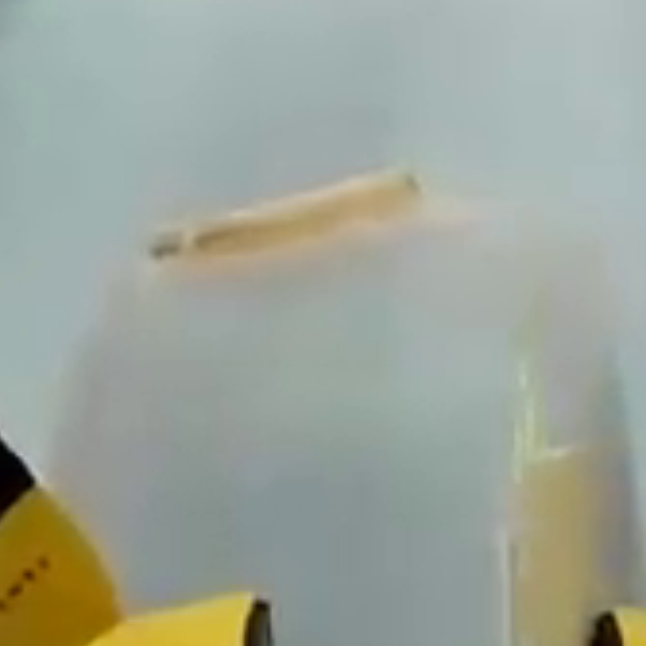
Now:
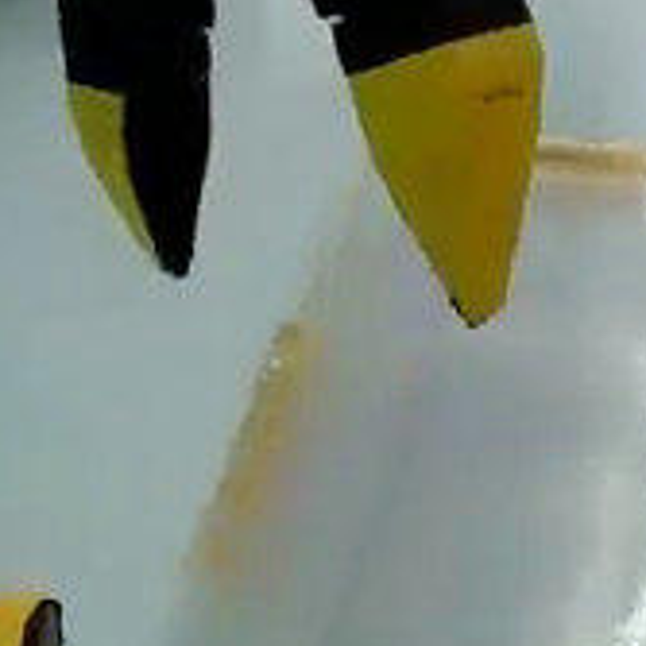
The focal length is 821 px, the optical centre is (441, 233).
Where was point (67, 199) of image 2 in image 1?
out of view
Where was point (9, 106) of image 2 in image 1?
out of view
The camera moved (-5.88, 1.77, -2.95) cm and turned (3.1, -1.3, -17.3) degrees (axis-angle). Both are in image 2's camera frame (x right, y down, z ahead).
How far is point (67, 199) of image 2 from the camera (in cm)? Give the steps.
Same point in image 1: out of view, so can't triangulate
Depth ≈ 35.1 cm
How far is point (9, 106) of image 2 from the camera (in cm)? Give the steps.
Same point in image 1: out of view, so can't triangulate
Depth ≈ 41.9 cm
